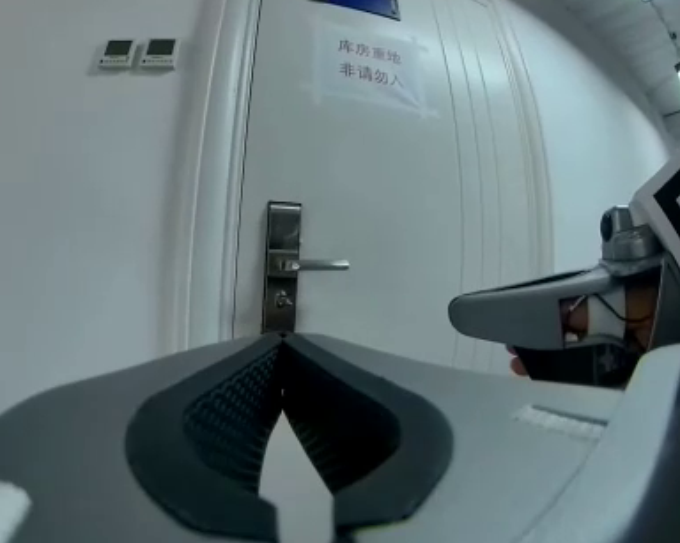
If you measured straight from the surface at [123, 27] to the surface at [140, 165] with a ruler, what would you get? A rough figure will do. 38 cm
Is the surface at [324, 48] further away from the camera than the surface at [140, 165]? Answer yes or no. Yes
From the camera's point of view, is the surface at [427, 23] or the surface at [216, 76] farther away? The surface at [427, 23]
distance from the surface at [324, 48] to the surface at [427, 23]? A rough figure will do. 41 cm
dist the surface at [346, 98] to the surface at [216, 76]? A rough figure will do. 31 cm
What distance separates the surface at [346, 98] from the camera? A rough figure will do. 55 cm
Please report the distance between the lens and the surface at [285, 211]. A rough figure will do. 53 cm
